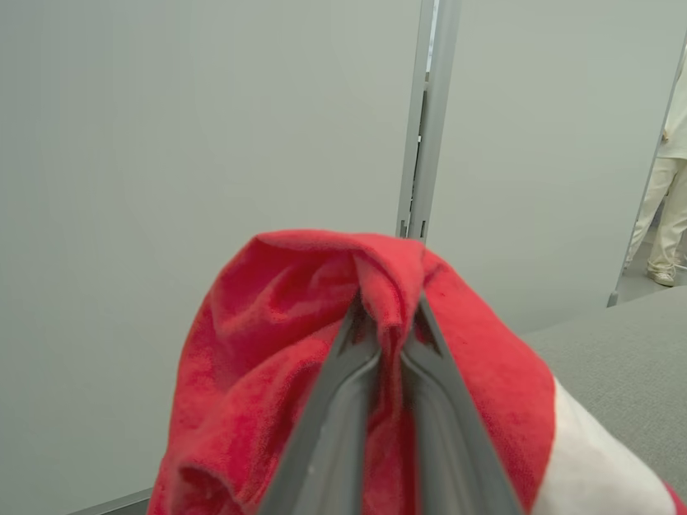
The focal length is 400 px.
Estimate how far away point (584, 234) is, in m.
1.168
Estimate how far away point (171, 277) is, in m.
0.547
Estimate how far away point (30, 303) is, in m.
0.460
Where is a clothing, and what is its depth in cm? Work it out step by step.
Location: (682, 178)
Endpoints: (651, 271), (686, 159)
Span in pixels = sqrt((686 - 651)^2 + (271 - 159)^2) = 117 px
Real span: about 72.1 cm
Depth = focal length * real span / span in pixels = 400 * 72.1 / 117 = 246.5 cm
